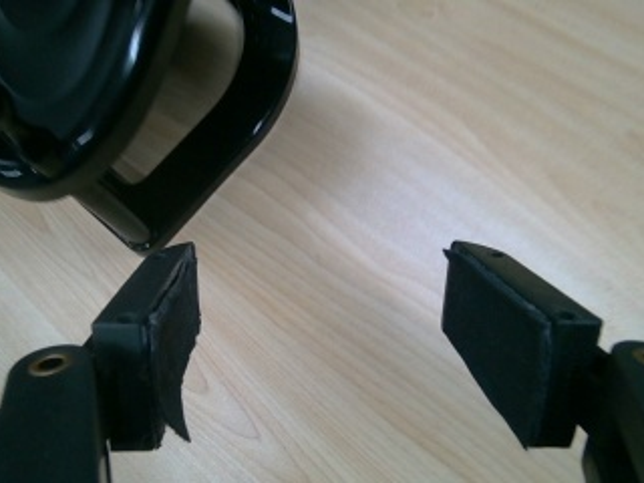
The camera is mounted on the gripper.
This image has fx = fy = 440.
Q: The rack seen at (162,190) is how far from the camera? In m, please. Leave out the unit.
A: 0.274
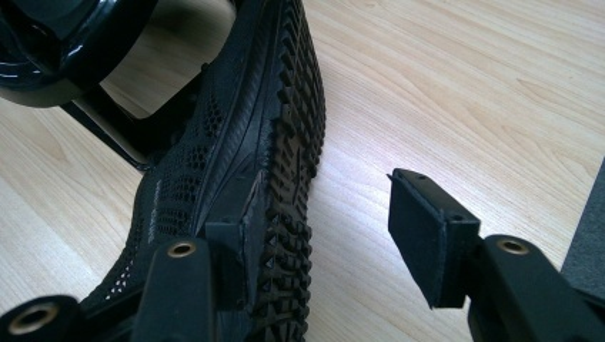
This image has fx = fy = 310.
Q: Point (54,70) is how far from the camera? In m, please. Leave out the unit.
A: 0.142
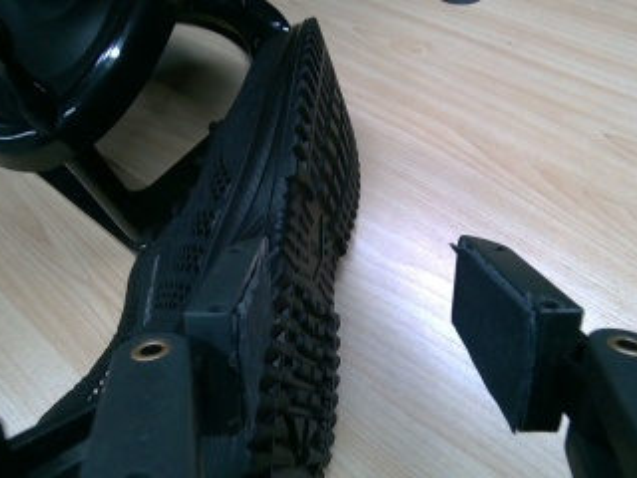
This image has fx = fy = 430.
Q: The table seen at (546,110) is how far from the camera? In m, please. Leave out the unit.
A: 0.303
